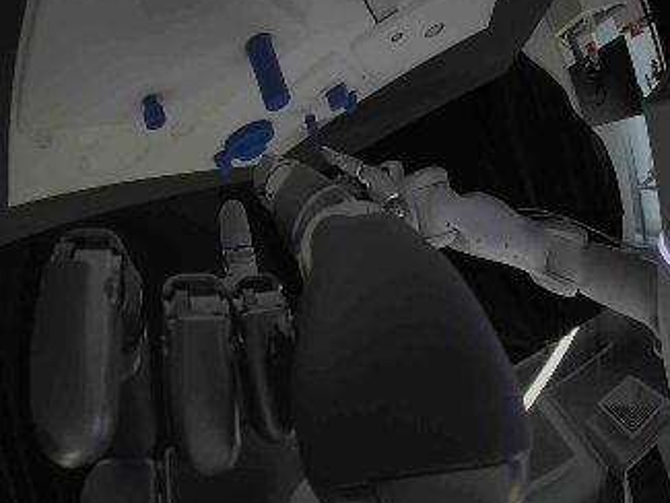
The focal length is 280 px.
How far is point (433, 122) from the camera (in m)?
1.086
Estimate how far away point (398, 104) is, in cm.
48.0
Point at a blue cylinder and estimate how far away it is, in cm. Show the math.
Location: (260, 50)
Edges: (255, 37), (280, 108)
Apparent size = √((280 - 255)² + (108 - 37)²) = 75 px
Physical size ≈ 3.9 cm
Distance from the camera = focal length × physical size / apparent size = 280 × 3.9 / 75 = 14.6 cm
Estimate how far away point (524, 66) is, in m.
1.042
